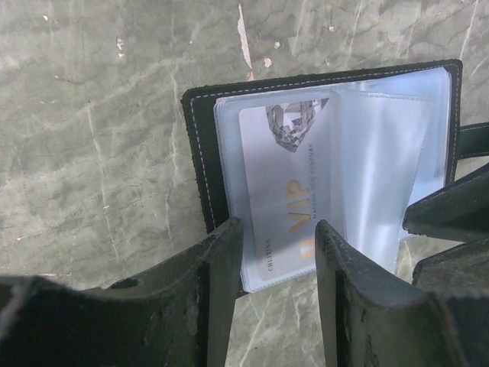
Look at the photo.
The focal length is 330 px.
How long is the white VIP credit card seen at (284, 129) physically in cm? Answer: 8.5
